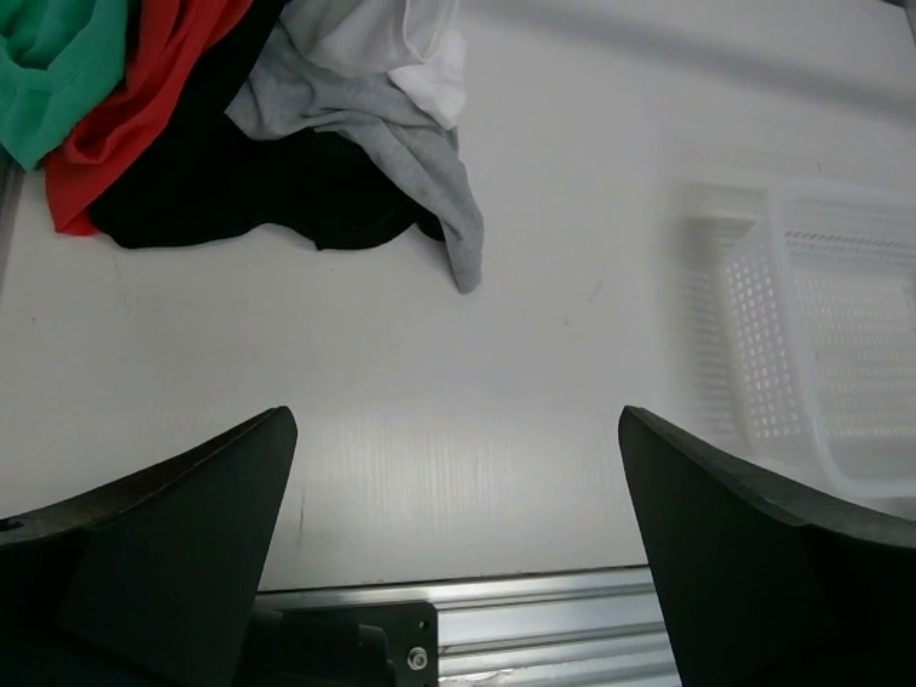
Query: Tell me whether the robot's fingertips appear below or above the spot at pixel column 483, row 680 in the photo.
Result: above
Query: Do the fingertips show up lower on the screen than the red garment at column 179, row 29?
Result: yes
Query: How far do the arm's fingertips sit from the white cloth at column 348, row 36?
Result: 10.7 inches
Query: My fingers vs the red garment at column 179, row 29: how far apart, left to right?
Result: left: 5.0 inches
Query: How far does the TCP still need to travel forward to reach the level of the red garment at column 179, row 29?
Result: 7.6 inches
